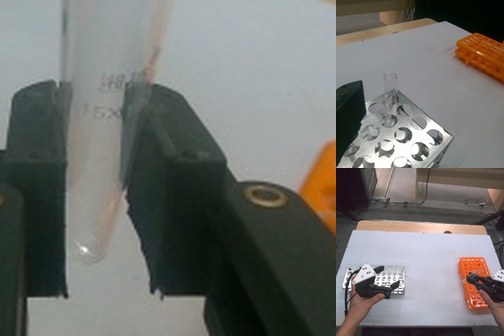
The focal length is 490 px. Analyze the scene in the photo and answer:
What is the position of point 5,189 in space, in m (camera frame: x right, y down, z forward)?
(-0.025, 0.004, 0.075)

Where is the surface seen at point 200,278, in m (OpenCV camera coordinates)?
(0.005, 0.019, 0.090)

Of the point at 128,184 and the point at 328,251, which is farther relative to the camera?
the point at 128,184

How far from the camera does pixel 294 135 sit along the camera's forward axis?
0.339m

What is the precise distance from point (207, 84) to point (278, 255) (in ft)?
1.010

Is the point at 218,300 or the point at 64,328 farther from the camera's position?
the point at 64,328

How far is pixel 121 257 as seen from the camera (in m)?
0.270

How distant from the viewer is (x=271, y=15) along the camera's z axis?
0.431 metres

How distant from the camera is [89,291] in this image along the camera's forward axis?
0.838ft

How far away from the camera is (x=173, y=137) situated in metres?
0.087

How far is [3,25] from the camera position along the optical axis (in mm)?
405

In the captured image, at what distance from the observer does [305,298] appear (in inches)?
2.39

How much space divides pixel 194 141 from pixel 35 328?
188 mm

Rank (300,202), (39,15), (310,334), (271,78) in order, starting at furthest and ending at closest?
(39,15) → (271,78) → (300,202) → (310,334)

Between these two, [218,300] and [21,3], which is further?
[21,3]

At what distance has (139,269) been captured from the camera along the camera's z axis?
26.7cm

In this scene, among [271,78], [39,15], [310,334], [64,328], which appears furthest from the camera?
[39,15]

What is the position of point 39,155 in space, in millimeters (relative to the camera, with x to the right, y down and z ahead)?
(-21, -2, 78)

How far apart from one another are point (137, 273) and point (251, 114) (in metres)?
0.143

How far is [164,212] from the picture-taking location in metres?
0.084

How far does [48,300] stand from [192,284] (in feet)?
0.583

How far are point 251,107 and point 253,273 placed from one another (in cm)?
29.3
